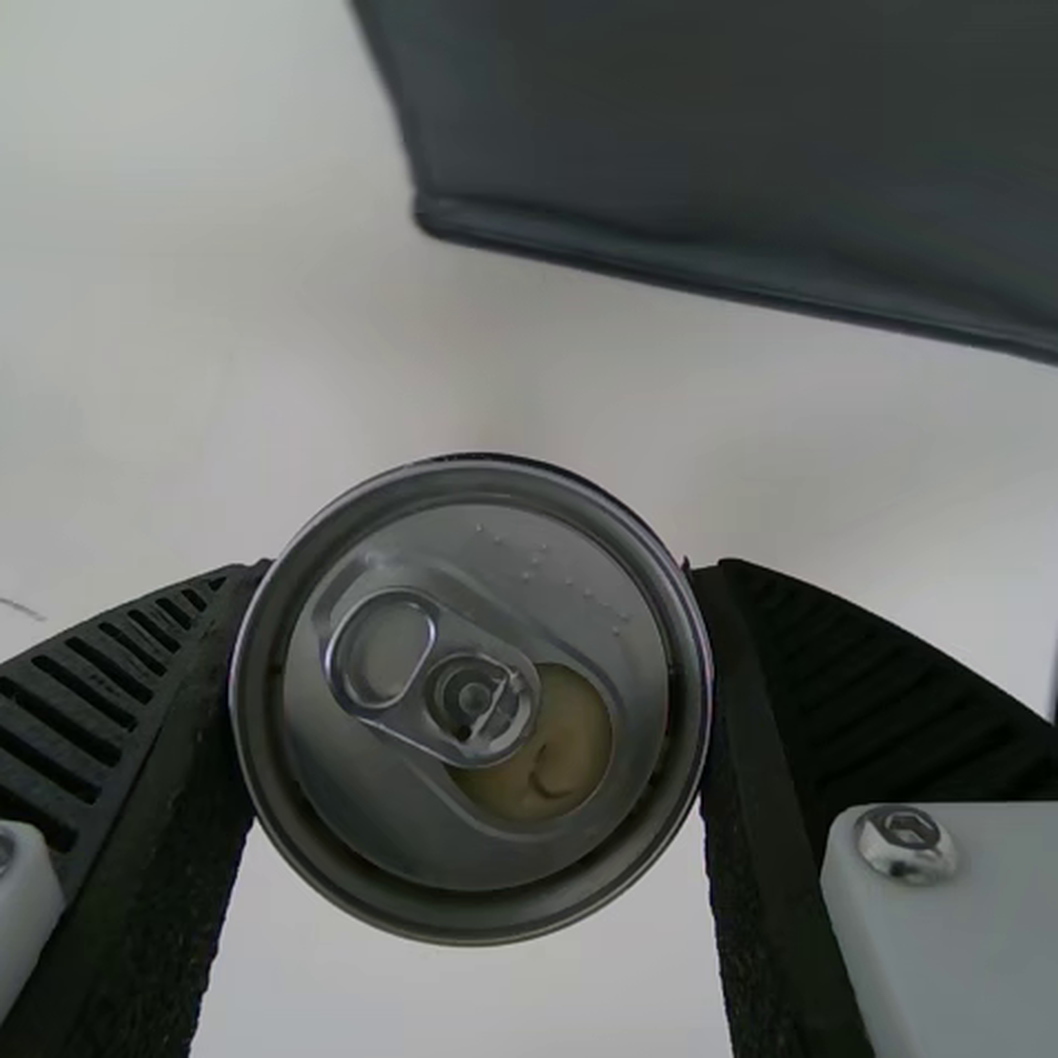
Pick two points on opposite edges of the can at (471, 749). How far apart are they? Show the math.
True size ≈ 5.4 cm
Edge pixels: (471, 455), (471, 943)
Size in the image = 943 - 455 = 488 px
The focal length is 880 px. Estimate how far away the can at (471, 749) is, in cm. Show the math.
Depth = focal length * true size / size in the image = 880 * 5.4 / 488 = 9.7 cm
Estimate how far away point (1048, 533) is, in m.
0.334
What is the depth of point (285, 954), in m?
0.318
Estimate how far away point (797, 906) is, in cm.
6.6
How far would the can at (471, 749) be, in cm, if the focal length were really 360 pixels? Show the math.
Depth = focal length * true size / size in the image = 360 * 5.4 / 488 = 4.0 cm
